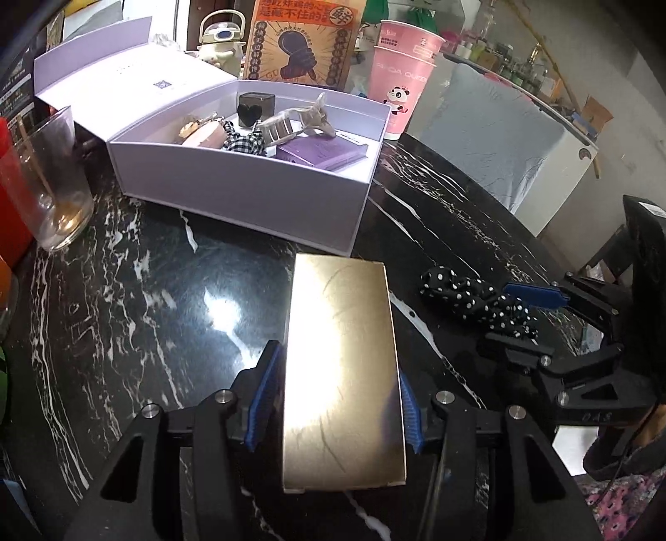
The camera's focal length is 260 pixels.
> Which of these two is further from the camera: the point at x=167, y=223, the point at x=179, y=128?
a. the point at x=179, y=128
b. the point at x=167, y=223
a.
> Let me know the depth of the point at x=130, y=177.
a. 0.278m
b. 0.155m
b.
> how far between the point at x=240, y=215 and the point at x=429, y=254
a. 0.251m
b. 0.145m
b.
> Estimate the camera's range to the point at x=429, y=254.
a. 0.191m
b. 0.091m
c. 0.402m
a.
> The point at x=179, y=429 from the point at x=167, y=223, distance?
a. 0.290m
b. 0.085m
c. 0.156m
c.
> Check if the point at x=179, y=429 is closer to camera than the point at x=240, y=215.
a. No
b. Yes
b.
